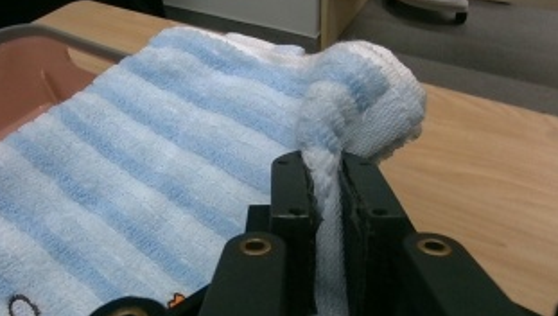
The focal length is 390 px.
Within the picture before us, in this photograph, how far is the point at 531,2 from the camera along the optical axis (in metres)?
1.138

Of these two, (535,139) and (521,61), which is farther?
(521,61)

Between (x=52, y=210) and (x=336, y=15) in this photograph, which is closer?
(x=52, y=210)

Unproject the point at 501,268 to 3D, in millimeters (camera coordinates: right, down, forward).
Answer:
(160, 79, 275)

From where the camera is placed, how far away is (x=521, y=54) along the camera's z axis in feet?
4.982

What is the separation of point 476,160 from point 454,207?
0.063 m

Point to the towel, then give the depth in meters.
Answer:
(85,205), 0.116 meters

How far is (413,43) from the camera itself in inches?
62.88

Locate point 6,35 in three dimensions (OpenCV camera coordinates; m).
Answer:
(-0.260, -0.117, 0.374)

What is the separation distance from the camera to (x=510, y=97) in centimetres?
133.9

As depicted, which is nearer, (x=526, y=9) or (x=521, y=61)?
(x=521, y=61)

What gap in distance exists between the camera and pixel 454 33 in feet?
5.393

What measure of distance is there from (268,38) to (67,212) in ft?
5.066

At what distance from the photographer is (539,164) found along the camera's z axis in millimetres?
344

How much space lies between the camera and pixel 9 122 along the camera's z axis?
40.5 cm

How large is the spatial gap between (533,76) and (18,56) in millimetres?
1595

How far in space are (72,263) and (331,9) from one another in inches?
60.10

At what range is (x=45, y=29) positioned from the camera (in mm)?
375
